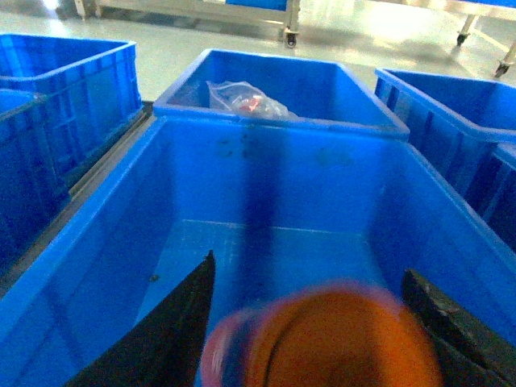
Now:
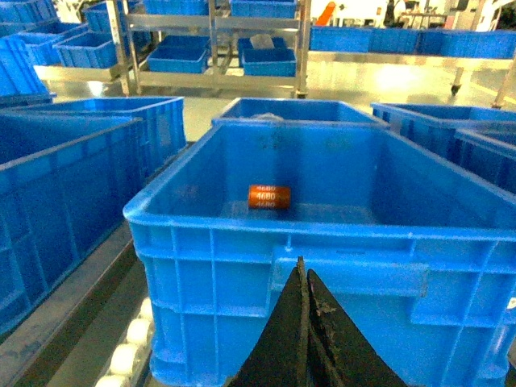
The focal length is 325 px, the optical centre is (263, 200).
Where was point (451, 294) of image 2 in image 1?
out of view
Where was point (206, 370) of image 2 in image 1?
out of view
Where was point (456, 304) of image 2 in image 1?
out of view
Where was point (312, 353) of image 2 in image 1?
on the gripper
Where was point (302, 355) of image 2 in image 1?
on the gripper
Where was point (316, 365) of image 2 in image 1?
on the gripper
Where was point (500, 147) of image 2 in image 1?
out of view
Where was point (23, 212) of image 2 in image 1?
out of view
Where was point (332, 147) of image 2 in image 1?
[325, 160]
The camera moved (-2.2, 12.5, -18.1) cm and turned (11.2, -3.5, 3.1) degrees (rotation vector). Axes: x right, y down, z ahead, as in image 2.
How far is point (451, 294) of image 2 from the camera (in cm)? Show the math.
Same point in image 1: out of view, so can't triangulate
Estimated depth ≈ 24.0 cm
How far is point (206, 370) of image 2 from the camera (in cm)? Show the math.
Same point in image 1: out of view, so can't triangulate
Estimated depth ≈ 27.4 cm
